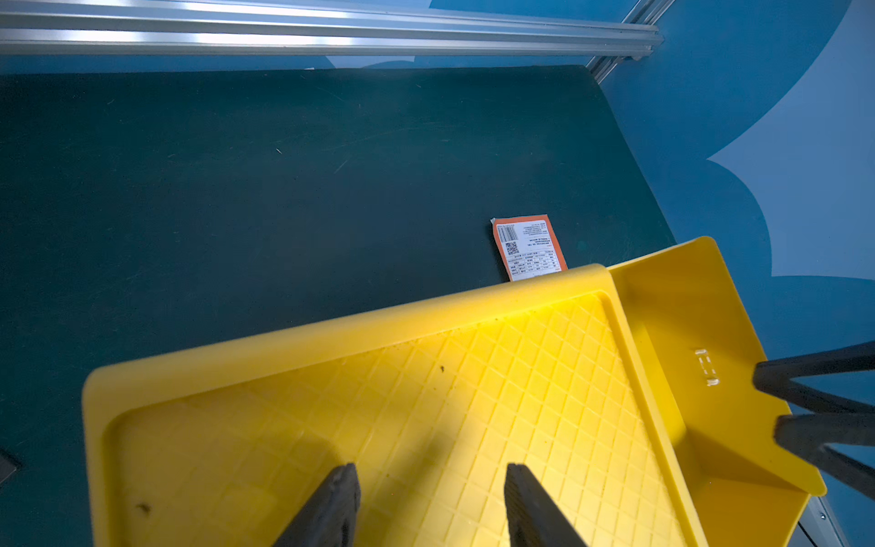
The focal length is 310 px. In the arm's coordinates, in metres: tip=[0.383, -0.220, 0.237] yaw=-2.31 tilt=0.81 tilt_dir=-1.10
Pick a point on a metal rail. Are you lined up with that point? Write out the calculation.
Metal rail: pixel (205, 27)
Spot straight below the gripper: (417, 452)
Offset right in the image ≈ -0.154 m
Offset up in the image ≈ 0.310 m
Image right, in the arm's axes = (cos(yaw), sin(yaw)) = (cos(-2.31), sin(-2.31)) = (-0.674, -0.739)
Image up, in the arm's axes = (-sin(yaw), cos(yaw)) = (0.739, -0.674)
Move = offset right × image right + offset up × image up = -0.154 × (-0.674, -0.739) + 0.310 × (0.739, -0.674) = (0.333, -0.095) m
Goal = tip + move = (0.383, -0.220) + (0.333, -0.095) = (0.716, -0.315) m
Distance to move = √(0.333² + (-0.095)²) = 0.346 m
Lined up (within 0.02 m)? 0.346 ≥ 0.02, so no
